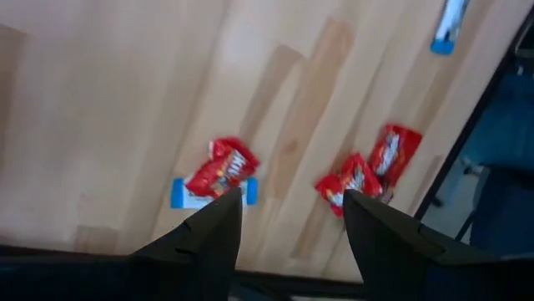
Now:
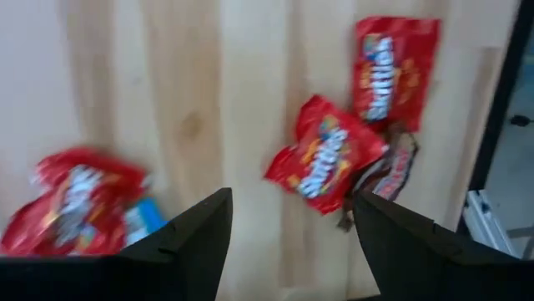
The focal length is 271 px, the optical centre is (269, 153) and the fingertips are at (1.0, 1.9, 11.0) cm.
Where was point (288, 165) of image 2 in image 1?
[332, 183]
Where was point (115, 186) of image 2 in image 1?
[245, 166]
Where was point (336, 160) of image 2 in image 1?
[357, 188]
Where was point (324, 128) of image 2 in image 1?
[356, 170]
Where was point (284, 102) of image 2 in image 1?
[339, 150]
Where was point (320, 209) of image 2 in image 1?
[336, 213]
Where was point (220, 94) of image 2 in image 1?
[312, 136]
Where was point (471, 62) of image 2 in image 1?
[427, 161]
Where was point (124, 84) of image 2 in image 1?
[272, 115]
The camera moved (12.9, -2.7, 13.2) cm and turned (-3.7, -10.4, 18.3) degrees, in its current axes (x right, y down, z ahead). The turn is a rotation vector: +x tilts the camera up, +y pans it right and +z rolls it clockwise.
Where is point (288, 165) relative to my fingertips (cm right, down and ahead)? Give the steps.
Match in image 1: (332, 183)
Lens distortion: small
With the camera's turn undone = (332, 183) rotated by (3.7, 10.4, -18.3) degrees = (390, 136)
Shift in x = 390 - 288 = 102 px
Pixels from centre = 390 - 269 = 121 px
Depth = (focal length · move right - pixels from centre · move ahead) / shift = (271 · 12.9 - 121 · 13.2) / 102 = (3495.9 - 1597.2) / 102 = 1898.7 / 102 = 18.6 cm
Right of the camera = (x - centre x) · depth / focal length = (288 - 269) · 18.6 / 271 = 1.3 cm
Down from the camera = (y - centre y) · depth / focal length = (165 - 153) · 18.6 / 271 = 0.8 cm
Offset = (right, down, depth) - fingertips = (1.3, 0.8, 18.6) - (1.0, 1.9, 11.0) = (0.3, -1.1, 7.6) cm
Between the fingers? no
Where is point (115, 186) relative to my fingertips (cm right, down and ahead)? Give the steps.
Match in image 1: (245, 166)
Lens distortion: small
With the camera's turn undone = (245, 166) rotated by (3.7, 10.4, -18.3) degrees = (296, 148)
Shift in x = 296 - 115 = 181 px
Pixels from centre = 296 - 269 = 27 px
Depth = (focal length · move right - pixels from centre · move ahead) / shift = (271 · 12.9 - 27 · 13.2) / 181 = (3495.9 - 356.4) / 181 = 3139.5 / 181 = 17.3 cm
Right of the camera = (x - centre x) · depth / focal length = (115 - 269) · 17.3 / 271 = -9.8 cm
Down from the camera = (y - centre y) · depth / focal length = (186 - 153) · 17.3 / 271 = 2.1 cm
Offset = (right, down, depth) - fingertips = (-9.8, 2.1, 17.3) - (1.0, 1.9, 11.0) = (-10.8, 0.2, 6.3) cm
Between the fingers? no
